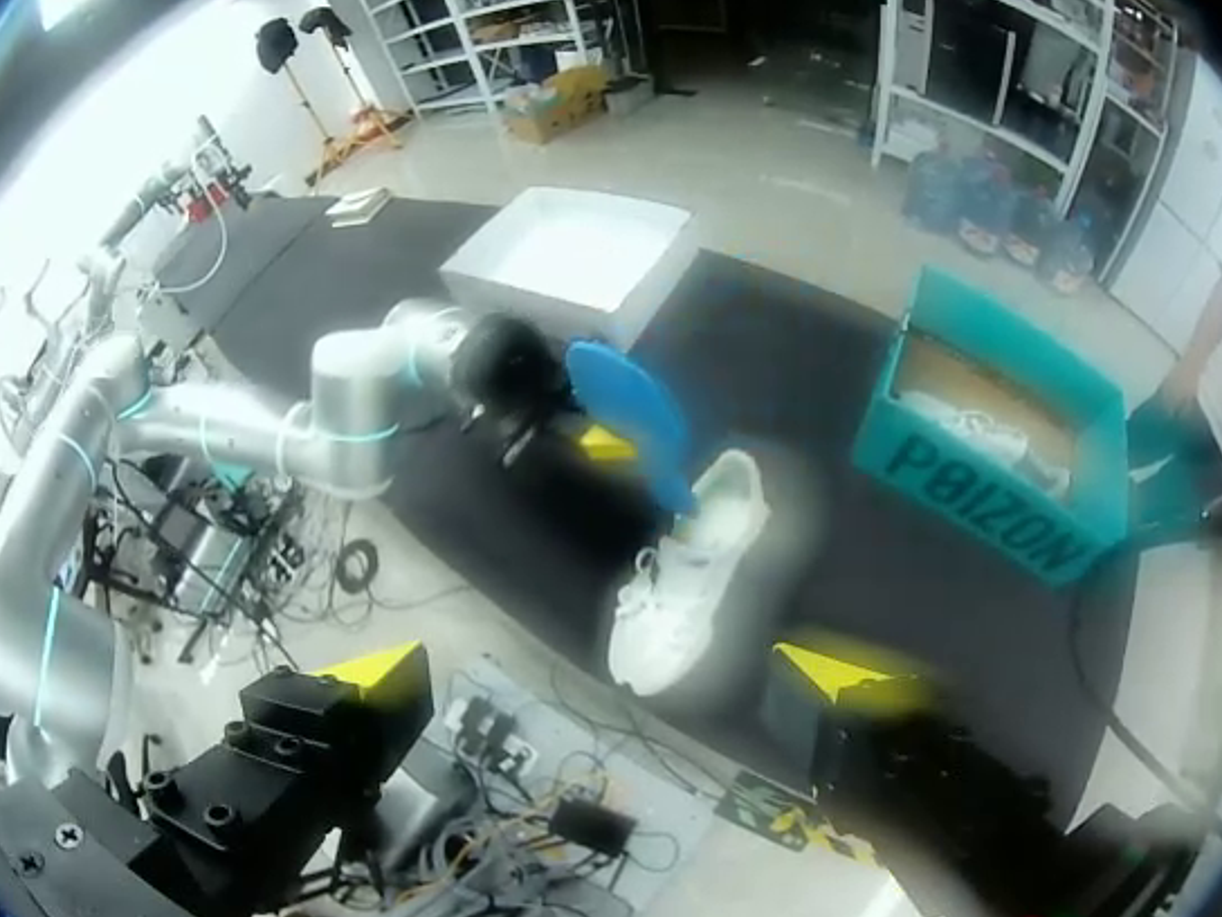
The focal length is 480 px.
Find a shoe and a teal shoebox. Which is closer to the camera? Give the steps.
Shoe: at (668, 607), depth ≈ 47.2 cm
Teal shoebox: at (962, 351), depth ≈ 59.2 cm
Compare the depths: 47.2 < 59.2
Closer to the camera: shoe
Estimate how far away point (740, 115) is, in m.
2.483
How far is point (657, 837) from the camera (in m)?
0.948
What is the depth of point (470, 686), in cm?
118.4
